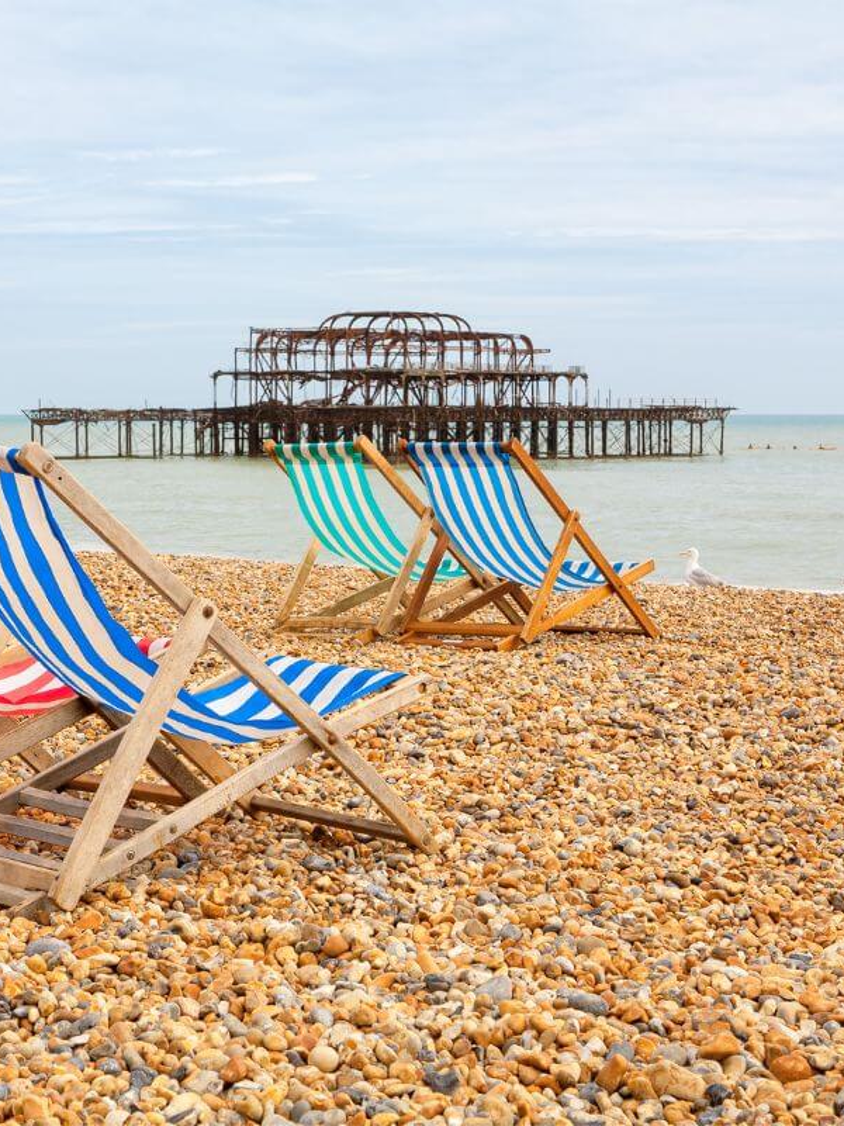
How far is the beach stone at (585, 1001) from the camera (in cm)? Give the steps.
Edges: (557, 993), (608, 1009)
Real size ~ 8.7 cm
Apparent size = sqrt((608 - 557)**2 + (1009 - 993)**2) = 53 px
Focal length ~ 1510 px
Distance = focal length * real size / apparent size = 1510 * 8.7 / 53 = 247.9 cm
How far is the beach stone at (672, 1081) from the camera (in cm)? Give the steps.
Edges: (645, 1070), (707, 1085)
Real size ~ 9.1 cm
Apparent size = sqrt((707 - 645)**2 + (1085 - 1070)**2) = 64 px
Distance = focal length * real size / apparent size = 1510 * 9.1 / 64 = 214.7 cm
